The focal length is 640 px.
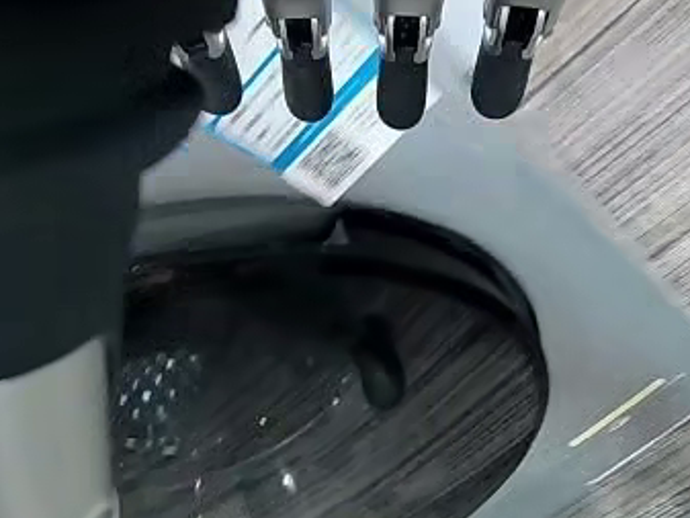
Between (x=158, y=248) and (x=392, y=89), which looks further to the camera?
(x=158, y=248)

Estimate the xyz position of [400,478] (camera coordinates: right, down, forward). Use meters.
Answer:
(0.038, 0.150, 0.448)

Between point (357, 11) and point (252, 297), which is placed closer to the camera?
point (357, 11)

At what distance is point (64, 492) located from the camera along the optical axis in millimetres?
78

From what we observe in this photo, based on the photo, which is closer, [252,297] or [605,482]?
[252,297]

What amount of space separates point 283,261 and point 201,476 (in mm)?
166

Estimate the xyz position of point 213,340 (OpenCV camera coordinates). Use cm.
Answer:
(-6.1, 3.8, 30.3)

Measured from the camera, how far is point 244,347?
1.025ft

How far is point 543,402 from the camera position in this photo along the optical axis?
0.450 metres

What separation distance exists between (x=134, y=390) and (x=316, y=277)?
0.341 feet

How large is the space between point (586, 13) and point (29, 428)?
37.72 inches

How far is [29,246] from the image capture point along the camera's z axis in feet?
0.204

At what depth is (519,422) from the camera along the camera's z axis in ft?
1.473

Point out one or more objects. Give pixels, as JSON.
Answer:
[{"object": "label", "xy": [336, 156]}]

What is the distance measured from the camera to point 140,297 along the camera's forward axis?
0.273 metres

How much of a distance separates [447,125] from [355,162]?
44 mm

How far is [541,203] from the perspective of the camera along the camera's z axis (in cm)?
33.3

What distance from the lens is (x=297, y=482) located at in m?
0.414
